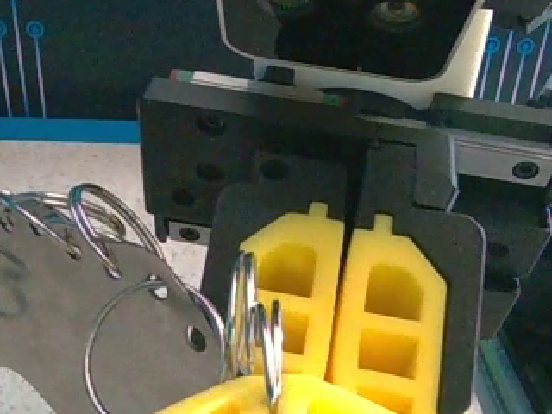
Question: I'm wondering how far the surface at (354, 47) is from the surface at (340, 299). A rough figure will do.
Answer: Best guess: 2 in.

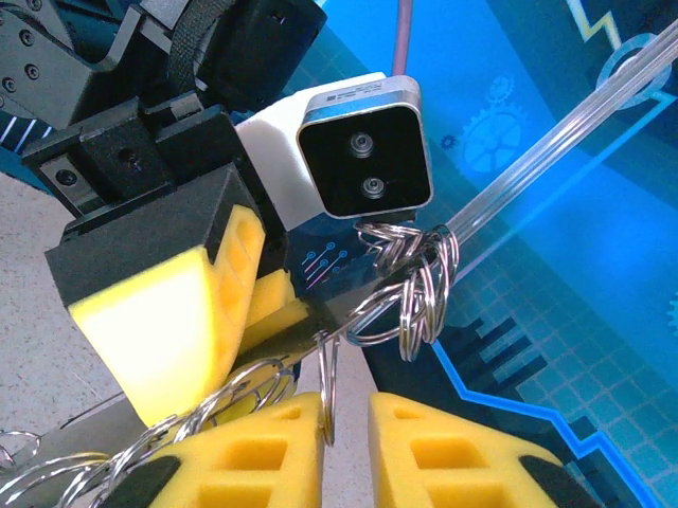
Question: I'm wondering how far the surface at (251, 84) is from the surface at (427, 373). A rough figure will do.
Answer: Best guess: 28 in.

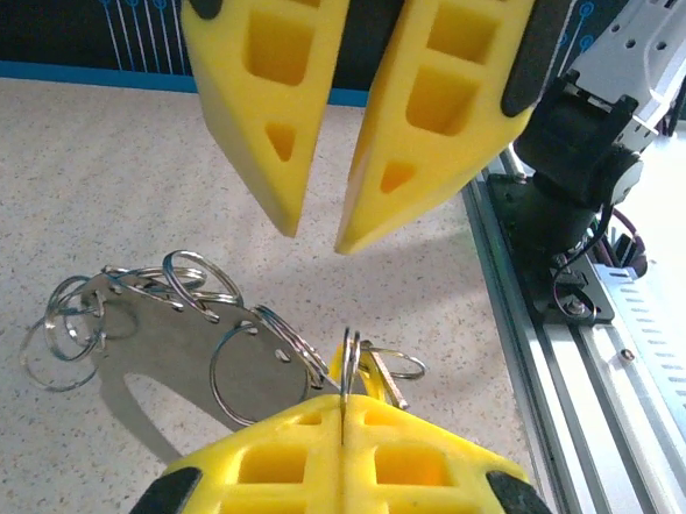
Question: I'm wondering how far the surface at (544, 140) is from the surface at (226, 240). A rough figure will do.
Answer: Best guess: 11 in.

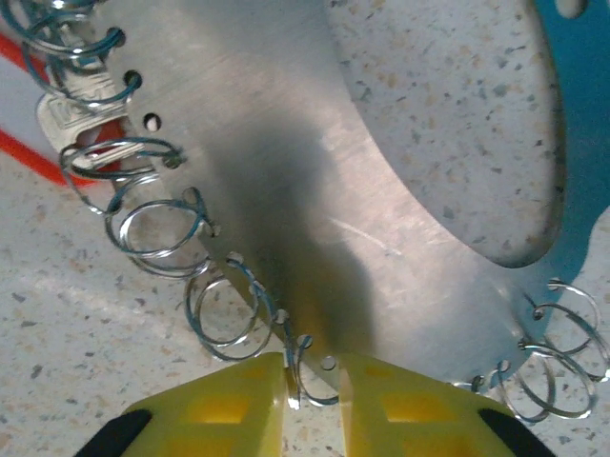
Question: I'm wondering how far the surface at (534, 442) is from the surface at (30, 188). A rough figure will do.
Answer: Best guess: 5 in.

